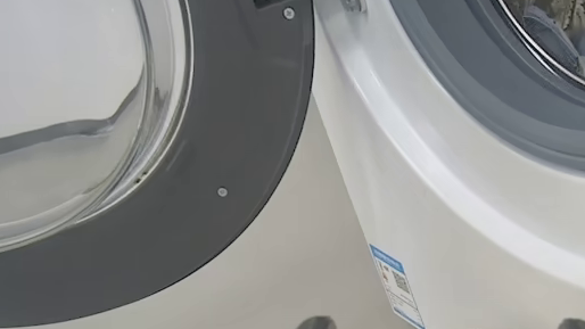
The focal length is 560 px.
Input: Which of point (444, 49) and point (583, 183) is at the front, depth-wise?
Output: Point (583, 183)
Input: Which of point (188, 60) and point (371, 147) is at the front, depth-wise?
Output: Point (188, 60)
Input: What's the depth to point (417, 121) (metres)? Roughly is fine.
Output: 0.48 meters
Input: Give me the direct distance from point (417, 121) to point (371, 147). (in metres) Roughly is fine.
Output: 0.07 meters
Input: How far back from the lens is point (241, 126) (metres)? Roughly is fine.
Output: 0.49 meters
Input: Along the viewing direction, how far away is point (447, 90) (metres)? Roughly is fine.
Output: 0.43 meters
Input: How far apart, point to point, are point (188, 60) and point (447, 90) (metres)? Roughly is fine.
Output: 0.19 meters
